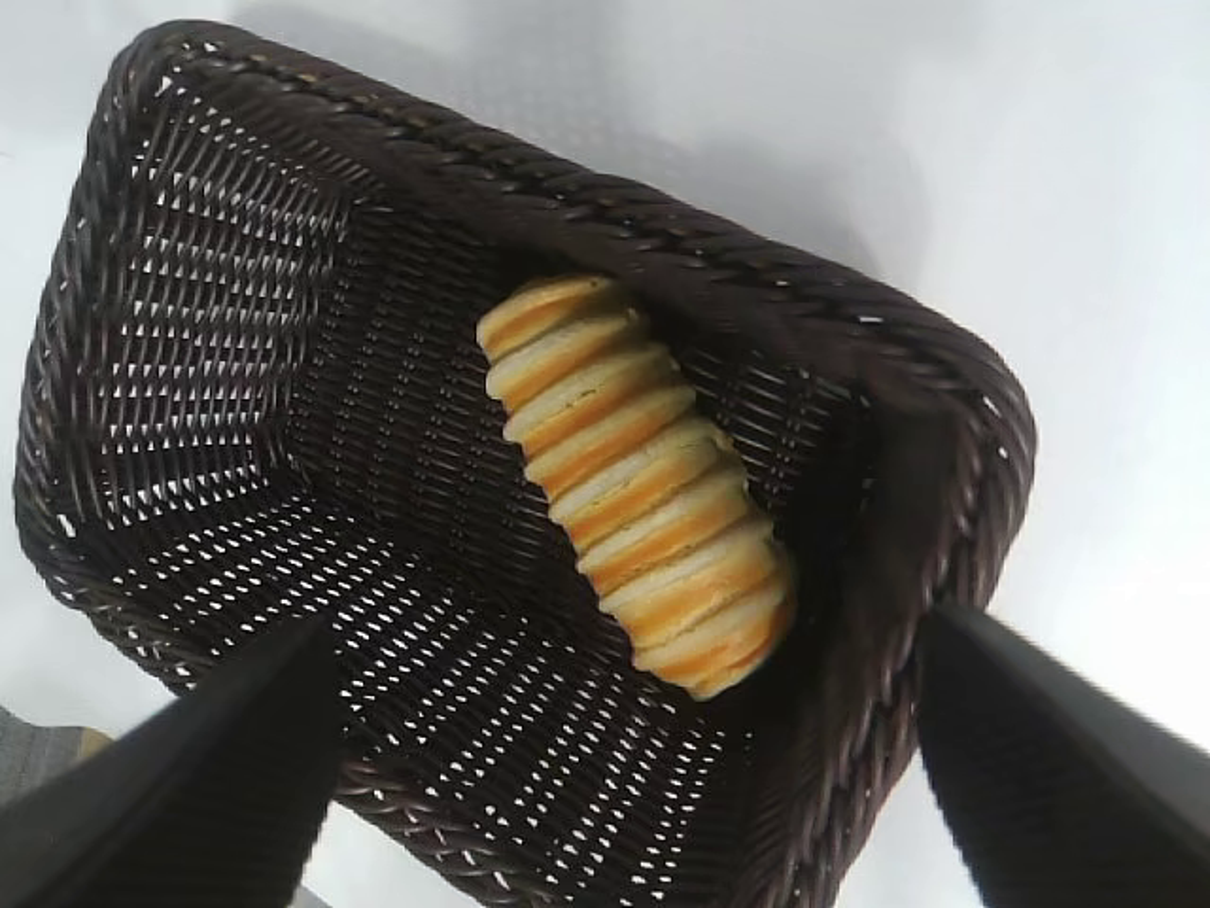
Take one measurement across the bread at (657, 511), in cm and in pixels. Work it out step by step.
Actual span: about 14.5 cm
Opposite edges: (529, 283), (749, 674)
Span in pixels = sqrt((749 - 529)^2 + (674 - 283)^2) = 449 px
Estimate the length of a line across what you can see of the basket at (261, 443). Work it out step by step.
Actual span: about 19.3 cm
Opposite edges: (356, 810), (613, 178)
Span in pixels = sqrt((613 - 356)^2 + (810 - 178)^2) = 682 px
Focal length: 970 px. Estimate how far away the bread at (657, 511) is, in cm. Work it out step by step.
Distance = focal length * actual span / span in pixels = 970 * 14.5 / 449 = 31.3 cm
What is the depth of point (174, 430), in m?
0.368
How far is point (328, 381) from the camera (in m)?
0.394
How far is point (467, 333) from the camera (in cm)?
37.3
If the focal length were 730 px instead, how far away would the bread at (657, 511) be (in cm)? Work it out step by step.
Distance = focal length * actual span / span in pixels = 730 * 14.5 / 449 = 23.6 cm
